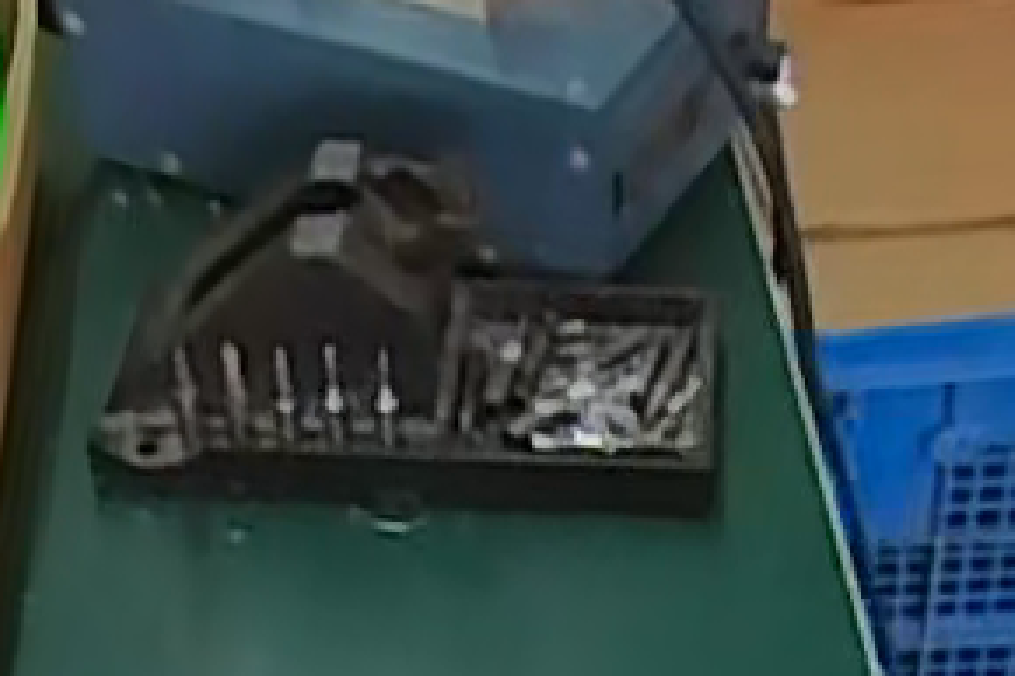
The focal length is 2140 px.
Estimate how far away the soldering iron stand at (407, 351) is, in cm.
55.1
